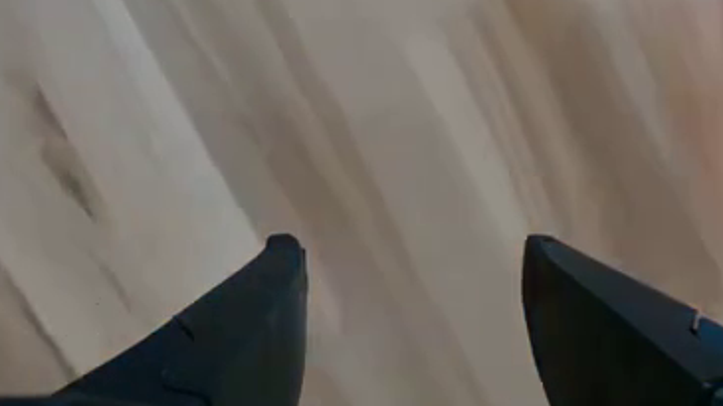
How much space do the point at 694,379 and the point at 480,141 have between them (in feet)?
0.674

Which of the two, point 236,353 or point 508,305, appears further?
point 508,305

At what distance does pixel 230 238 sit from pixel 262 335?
0.622ft

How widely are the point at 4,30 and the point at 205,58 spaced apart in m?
0.076

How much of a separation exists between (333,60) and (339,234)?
2.76 inches

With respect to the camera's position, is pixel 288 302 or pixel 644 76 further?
pixel 644 76

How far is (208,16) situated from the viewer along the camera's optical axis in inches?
9.71

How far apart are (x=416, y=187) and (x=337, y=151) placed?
1.40 inches

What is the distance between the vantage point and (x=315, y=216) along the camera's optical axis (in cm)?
26.1

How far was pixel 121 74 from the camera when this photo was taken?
24.6 cm

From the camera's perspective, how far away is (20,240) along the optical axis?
0.823ft

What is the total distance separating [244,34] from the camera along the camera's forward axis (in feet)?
0.816

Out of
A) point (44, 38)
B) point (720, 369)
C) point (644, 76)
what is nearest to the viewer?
point (720, 369)

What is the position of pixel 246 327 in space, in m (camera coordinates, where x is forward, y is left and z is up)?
(0.072, 0.013, -0.014)

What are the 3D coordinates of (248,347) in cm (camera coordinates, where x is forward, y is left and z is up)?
(6.9, 1.2, -1.5)

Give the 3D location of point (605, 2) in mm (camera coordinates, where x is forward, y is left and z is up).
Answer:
(261, -101, 83)

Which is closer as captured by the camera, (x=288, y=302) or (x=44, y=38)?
(x=288, y=302)

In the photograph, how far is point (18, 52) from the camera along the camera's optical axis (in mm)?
242

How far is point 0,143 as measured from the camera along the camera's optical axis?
0.805 ft

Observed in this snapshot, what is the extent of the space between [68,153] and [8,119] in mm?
26

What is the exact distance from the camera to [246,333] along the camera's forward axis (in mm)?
71

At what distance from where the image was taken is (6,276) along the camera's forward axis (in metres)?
0.252

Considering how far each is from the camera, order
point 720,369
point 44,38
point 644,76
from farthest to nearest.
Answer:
point 644,76, point 44,38, point 720,369
